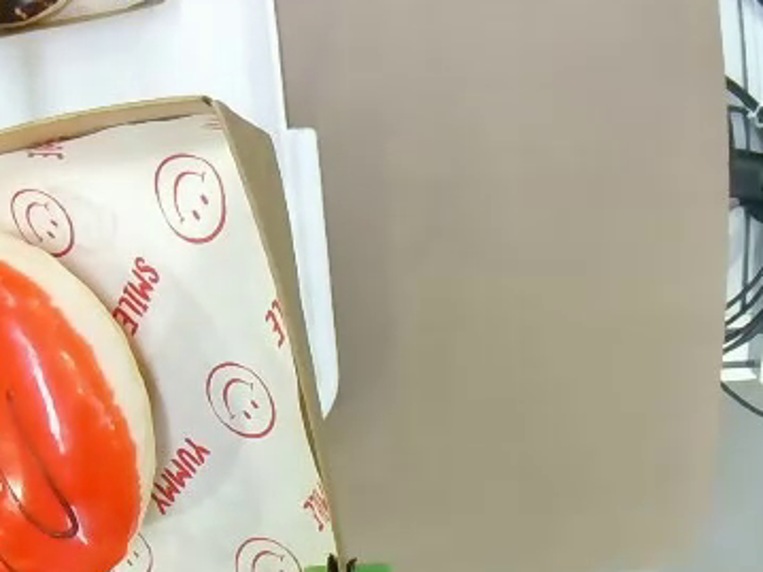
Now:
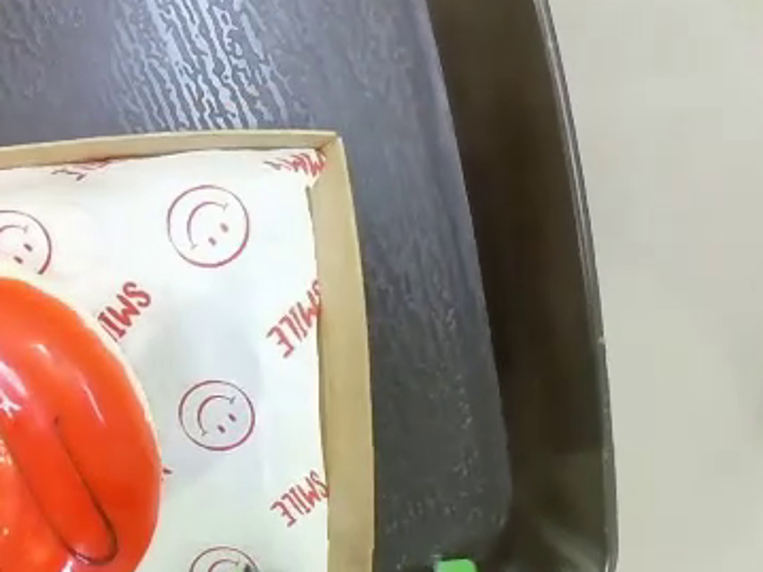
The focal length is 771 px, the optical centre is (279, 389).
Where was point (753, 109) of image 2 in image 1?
out of view
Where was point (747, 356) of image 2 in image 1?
[637, 23]
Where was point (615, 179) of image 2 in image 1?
out of view
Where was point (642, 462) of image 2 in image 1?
[499, 113]
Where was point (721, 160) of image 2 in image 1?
out of view
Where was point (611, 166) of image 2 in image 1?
out of view
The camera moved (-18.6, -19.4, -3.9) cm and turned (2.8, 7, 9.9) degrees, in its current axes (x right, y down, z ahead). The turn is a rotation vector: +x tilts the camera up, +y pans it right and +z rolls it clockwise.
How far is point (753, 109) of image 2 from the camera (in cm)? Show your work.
Match in image 1: out of view, so can't triangulate
Depth by eye ≈ 38.8 cm
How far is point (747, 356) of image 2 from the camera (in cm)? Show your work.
Match in image 1: (637, 23)
Lens distortion: too large to triangulate
Depth by eye ≈ 43.9 cm
